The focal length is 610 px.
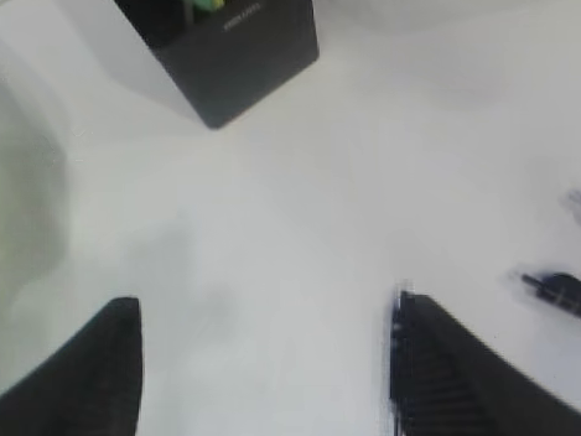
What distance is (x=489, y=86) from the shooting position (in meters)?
0.316

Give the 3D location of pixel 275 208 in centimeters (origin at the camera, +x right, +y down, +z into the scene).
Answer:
(-0.8, -0.5, 31.5)

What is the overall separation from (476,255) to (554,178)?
0.176 feet

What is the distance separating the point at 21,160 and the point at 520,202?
266 mm

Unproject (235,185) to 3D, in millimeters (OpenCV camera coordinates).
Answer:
(-29, -17, 320)

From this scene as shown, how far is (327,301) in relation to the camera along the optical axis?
30.4 centimetres

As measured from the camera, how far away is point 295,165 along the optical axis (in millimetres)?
319

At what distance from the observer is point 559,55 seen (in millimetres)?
316

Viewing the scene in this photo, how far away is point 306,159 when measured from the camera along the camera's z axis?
31.9 centimetres

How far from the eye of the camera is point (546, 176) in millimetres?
305

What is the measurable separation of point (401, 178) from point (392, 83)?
52mm

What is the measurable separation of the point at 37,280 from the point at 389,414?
0.191m

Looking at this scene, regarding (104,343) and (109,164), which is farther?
(109,164)

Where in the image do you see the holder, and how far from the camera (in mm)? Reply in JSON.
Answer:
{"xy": [233, 26], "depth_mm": 246}

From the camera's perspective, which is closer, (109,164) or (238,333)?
(238,333)

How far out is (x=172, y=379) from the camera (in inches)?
12.00

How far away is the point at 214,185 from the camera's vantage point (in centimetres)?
32.1

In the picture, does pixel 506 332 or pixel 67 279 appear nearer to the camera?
pixel 506 332
